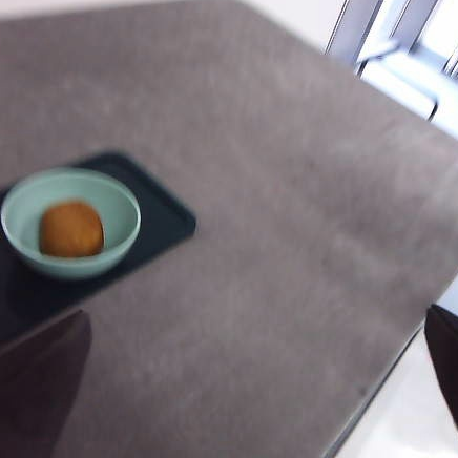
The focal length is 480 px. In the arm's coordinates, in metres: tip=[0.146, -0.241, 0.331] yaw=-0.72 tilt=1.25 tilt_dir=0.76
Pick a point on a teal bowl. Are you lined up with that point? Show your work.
Teal bowl: at (45, 189)
Going straight down, the gripper lands: below the picture
Error right in the picture ≈ -0.158 m
Error up in the picture ≈ 0.304 m
Picture right, in the arm's axes = (cos(yaw), sin(yaw)) = (cos(-0.72), sin(-0.72)) = (0.752, -0.659)
Picture up, in the arm's axes = (-sin(yaw), cos(yaw)) = (0.659, 0.752)
Move = error right * picture right + error up * picture up = -0.158 * (0.752, -0.659) + 0.304 * (0.659, 0.752) = (0.082, 0.333) m
Target = tip + move = (0.146, -0.241) + (0.082, 0.333) = (0.228, 0.092) m
Distance to move = sqrt(0.082^2 + 0.333^2) = 0.343 m
Lined up (within 0.02 m)? 0.343 >= 0.02, so no
